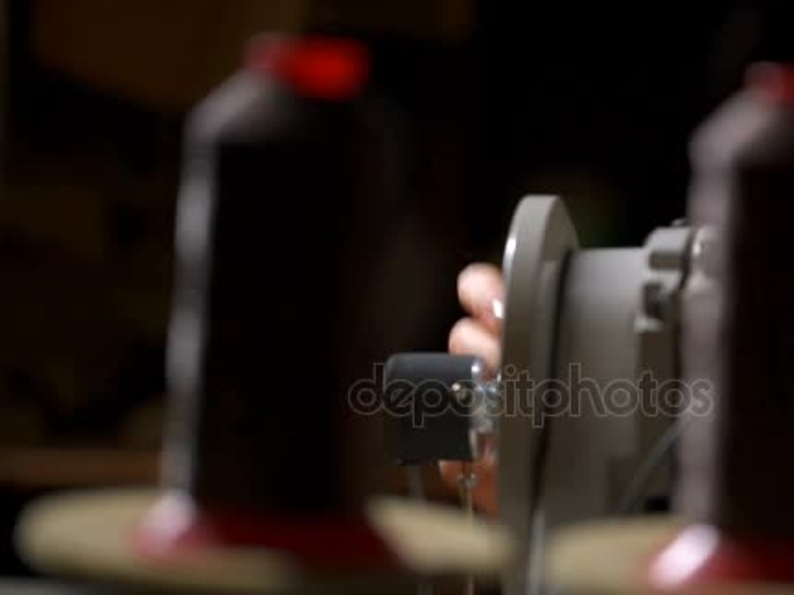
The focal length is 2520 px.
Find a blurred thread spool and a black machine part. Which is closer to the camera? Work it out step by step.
Blurred thread spool: at (279, 310), depth ~ 79.7 cm
Black machine part: at (433, 406), depth ~ 119.1 cm
Comparison: 79.7 < 119.1
Closer: blurred thread spool
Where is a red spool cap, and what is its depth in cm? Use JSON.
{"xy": [260, 533], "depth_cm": 79.6}
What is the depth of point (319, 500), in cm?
80.1
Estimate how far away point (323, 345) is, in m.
0.80
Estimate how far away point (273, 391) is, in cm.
79.7
